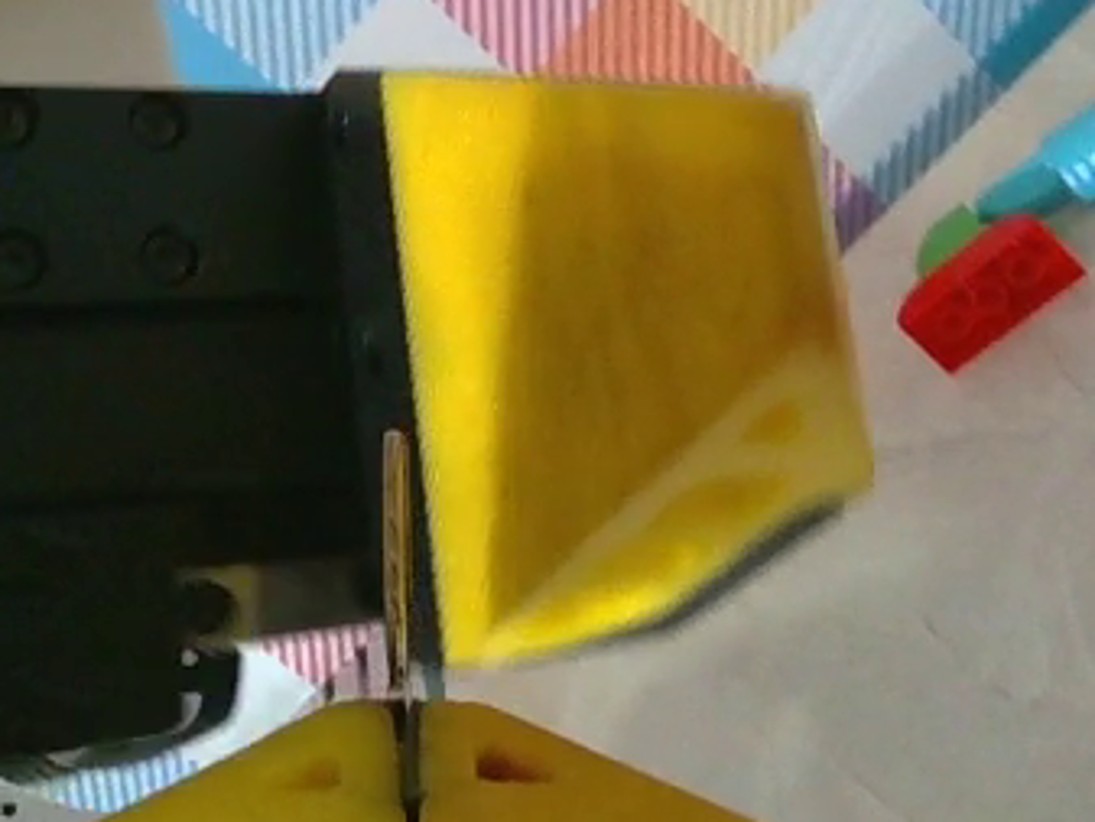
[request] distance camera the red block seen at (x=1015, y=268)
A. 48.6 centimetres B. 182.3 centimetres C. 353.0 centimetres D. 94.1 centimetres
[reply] A. 48.6 centimetres
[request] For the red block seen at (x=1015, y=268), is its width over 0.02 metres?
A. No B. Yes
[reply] B. Yes
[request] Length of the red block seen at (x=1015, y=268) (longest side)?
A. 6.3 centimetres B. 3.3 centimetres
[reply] A. 6.3 centimetres
